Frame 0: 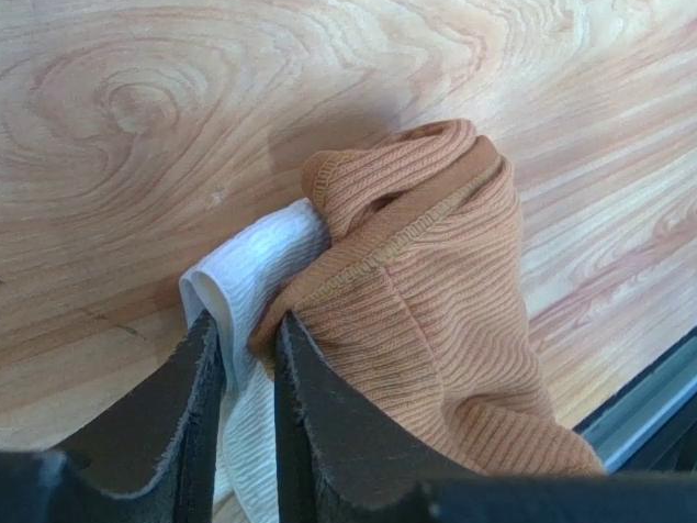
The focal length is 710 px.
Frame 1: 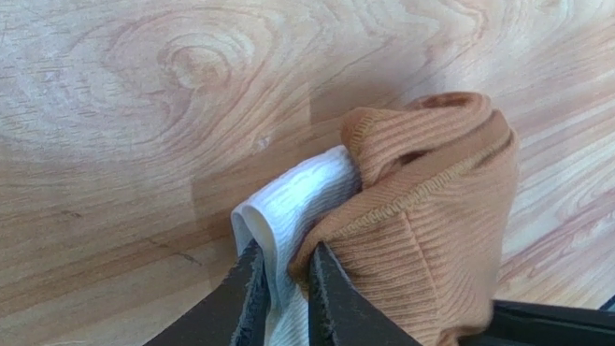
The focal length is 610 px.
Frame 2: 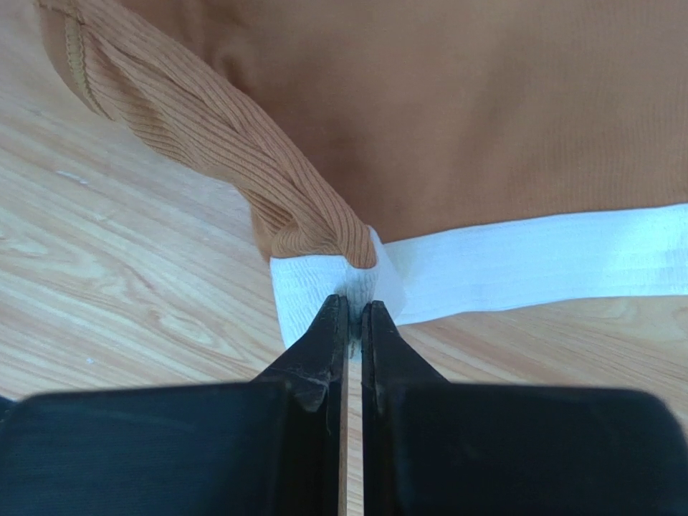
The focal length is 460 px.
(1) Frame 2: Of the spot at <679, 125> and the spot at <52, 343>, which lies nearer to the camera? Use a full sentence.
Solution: Between the spot at <679, 125> and the spot at <52, 343>, the one that comes first in depth is the spot at <679, 125>.
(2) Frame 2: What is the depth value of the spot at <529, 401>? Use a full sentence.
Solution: From where the picture was taken, the spot at <529, 401> is about 3.3 centimeters away.
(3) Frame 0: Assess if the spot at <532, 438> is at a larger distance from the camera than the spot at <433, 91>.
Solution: no
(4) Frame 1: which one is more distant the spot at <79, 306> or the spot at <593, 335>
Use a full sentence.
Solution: From the camera's viewpoint, the farther of the spot at <79, 306> and the spot at <593, 335> is the spot at <593, 335>.
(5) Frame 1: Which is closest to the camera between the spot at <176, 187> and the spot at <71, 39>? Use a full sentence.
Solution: Weighing the spot at <176, 187> against the spot at <71, 39> for camera distance, the nearer is the spot at <71, 39>.
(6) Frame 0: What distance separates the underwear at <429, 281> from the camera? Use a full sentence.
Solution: The underwear at <429, 281> appears at a camera distance of 14.9 centimeters.
